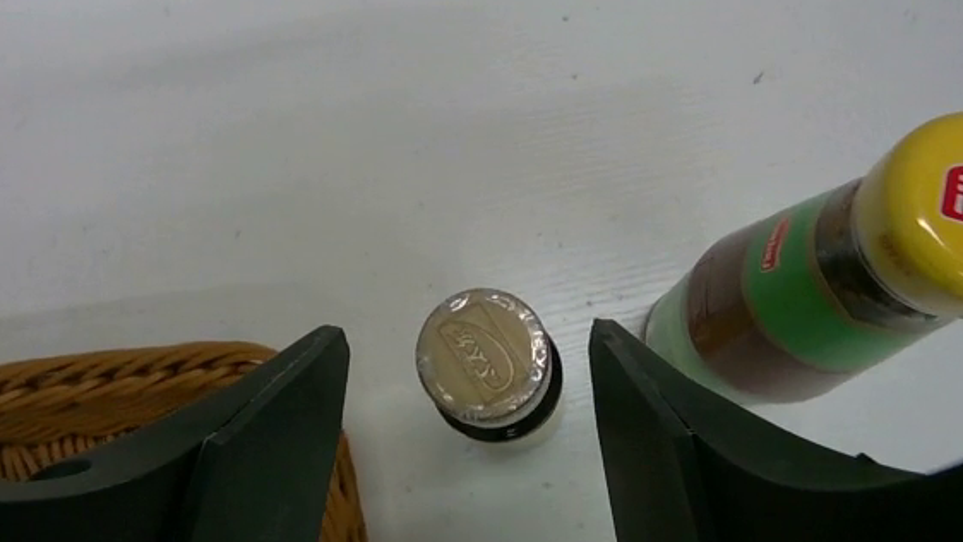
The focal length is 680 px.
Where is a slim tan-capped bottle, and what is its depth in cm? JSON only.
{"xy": [487, 357], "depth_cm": 13.8}
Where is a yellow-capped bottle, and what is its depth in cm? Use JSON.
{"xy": [898, 247], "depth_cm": 10.7}
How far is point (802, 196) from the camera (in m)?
0.30
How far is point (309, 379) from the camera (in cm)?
11.9
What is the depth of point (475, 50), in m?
0.33
